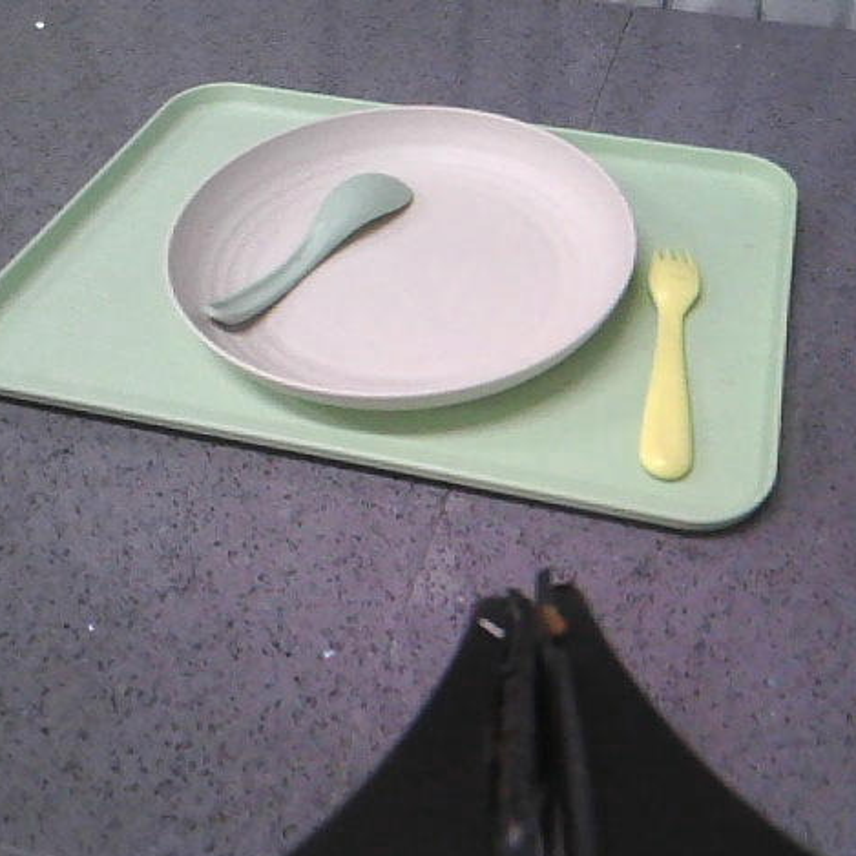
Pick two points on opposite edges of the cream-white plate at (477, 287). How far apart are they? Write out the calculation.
True size ≈ 22.0 cm
Opposite edges: (167, 257), (634, 257)
Size in pixels = 634 - 167 = 467 px
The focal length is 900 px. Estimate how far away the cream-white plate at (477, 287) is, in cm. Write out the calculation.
Depth = focal length * true size / size in pixels = 900 * 22.0 / 467 = 42.4 cm
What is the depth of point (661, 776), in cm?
7.3
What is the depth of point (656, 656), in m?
0.32
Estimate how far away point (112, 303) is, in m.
0.45
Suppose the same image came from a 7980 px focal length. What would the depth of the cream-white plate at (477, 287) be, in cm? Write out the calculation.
Depth = focal length * true size / size in pixels = 7980 * 22.0 / 467 = 375.9 cm
